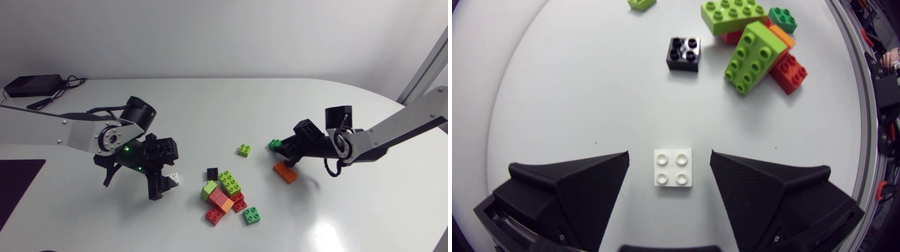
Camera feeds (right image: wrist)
Operator: Who's farther from the camera here, the white brick at 672,167 or the spot at pixel 769,75?
A: the spot at pixel 769,75
B: the white brick at 672,167
Robot: A
Operator: How far from the camera would you say the spot at pixel 654,130 is?
A: 3.8 in
B: 6.0 in
Robot: B
Operator: How far does the camera sit from the spot at pixel 576,229?
A: 0.9 in
B: 2.0 in
Robot: B
Operator: Estimate the distance from the camera to the spot at pixel 704,174.
A: 5.3 in
B: 14.7 in
C: 7.4 in
D: 10.5 in
Robot: A
Operator: Report the depth value at the spot at pixel 638,119.
A: 12.8 in
B: 6.3 in
C: 26.0 in
Robot: B
Operator: Range to the spot at pixel 723,162?
A: 2.1 in
B: 3.7 in
Robot: B
Operator: What is the distance between the spot at pixel 576,229 and the white brick at 672,167, measured point to point?
A: 7.0 in
B: 1.7 in
C: 3.4 in
D: 0.8 in
Robot: C
